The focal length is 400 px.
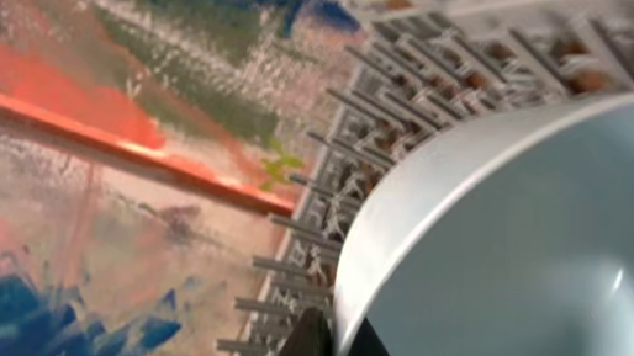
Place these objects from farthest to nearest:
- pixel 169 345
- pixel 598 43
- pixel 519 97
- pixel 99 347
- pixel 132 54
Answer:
pixel 169 345 → pixel 99 347 → pixel 132 54 → pixel 519 97 → pixel 598 43

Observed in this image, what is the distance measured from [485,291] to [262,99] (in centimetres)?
46.3

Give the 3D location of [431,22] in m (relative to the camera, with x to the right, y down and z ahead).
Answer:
(0.118, -0.161, 0.415)

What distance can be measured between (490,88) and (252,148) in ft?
1.05

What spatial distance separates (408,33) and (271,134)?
0.744ft

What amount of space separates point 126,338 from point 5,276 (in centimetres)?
16.7

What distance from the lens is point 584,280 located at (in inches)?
5.24

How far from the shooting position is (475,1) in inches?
13.59

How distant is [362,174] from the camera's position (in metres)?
0.46

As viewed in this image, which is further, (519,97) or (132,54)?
(132,54)

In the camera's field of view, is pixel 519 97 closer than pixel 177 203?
Yes

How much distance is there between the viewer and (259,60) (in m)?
0.54

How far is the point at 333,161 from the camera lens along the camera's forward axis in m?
0.52

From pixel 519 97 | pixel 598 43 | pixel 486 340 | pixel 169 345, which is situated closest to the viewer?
pixel 486 340

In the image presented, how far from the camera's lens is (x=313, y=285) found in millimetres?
466

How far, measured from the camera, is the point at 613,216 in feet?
0.41

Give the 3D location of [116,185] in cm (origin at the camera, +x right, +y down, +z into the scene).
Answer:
(-24.6, 0.9, 49.4)

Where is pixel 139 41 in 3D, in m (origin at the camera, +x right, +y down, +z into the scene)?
(-0.204, -0.157, 0.466)

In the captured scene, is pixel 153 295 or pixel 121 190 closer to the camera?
pixel 121 190

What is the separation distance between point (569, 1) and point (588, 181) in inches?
9.34

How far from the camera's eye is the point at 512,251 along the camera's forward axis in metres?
0.13

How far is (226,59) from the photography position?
1.691 ft

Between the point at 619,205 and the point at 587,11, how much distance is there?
0.23 meters
